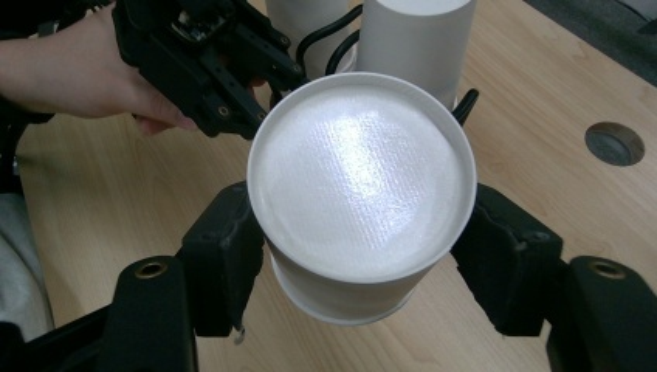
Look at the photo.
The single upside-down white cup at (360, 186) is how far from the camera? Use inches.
3.3 in
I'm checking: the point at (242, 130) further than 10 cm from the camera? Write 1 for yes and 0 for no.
1
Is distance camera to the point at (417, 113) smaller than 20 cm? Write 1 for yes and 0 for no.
1
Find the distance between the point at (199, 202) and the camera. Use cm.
32.9 cm
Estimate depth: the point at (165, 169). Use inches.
13.7 in
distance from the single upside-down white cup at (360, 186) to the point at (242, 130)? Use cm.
12.5 cm
